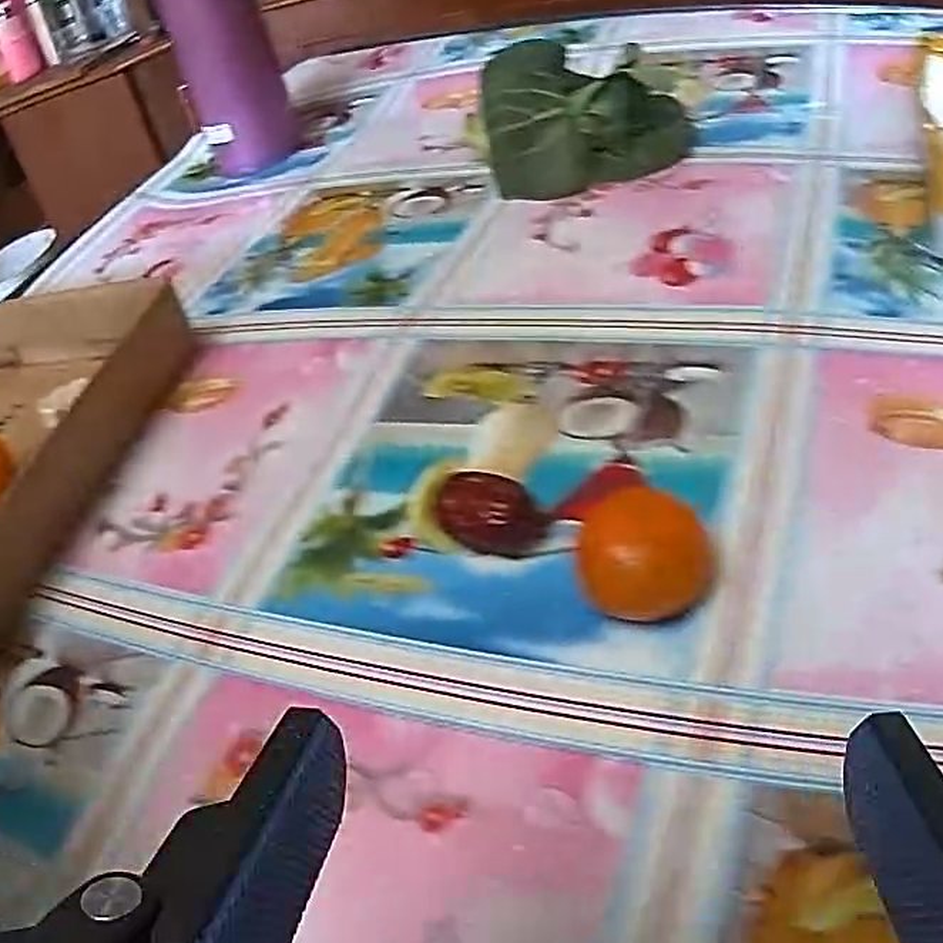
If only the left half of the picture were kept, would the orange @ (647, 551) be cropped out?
yes
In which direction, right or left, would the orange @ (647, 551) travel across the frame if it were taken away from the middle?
right
